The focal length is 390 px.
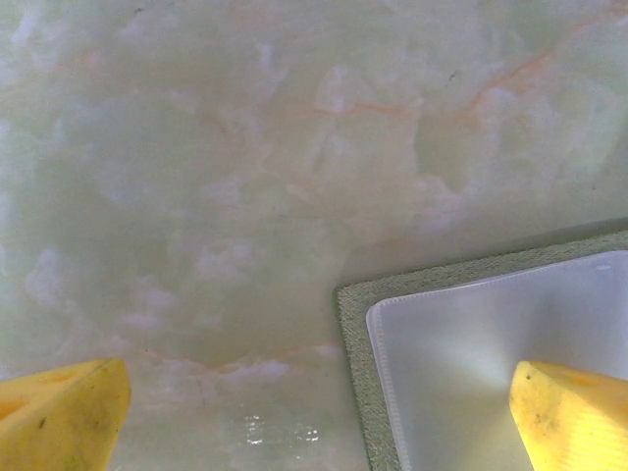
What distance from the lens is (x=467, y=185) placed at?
0.096 m

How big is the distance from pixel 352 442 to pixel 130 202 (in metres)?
0.087

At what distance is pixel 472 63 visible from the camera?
0.313 ft

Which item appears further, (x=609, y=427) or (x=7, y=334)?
(x=7, y=334)

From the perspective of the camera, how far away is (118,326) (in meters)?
0.104

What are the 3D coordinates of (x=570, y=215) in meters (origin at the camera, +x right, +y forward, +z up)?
(0.064, 0.095, 0.005)

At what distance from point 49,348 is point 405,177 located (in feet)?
0.352

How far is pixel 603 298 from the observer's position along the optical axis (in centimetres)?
9.4

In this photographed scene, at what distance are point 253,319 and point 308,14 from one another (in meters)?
0.080

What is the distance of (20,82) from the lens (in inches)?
4.11

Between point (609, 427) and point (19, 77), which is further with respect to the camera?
point (19, 77)

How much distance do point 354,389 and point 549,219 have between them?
0.214 feet

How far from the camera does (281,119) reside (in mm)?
99

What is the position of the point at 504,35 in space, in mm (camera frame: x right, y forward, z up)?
(47, 95, 49)

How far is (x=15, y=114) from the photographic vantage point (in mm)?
105

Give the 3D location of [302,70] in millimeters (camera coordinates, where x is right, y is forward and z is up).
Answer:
(-3, 99, 42)

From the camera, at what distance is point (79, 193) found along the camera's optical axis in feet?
0.341

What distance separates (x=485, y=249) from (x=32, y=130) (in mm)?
124

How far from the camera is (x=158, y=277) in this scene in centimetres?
10.3

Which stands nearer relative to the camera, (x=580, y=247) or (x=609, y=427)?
(x=609, y=427)
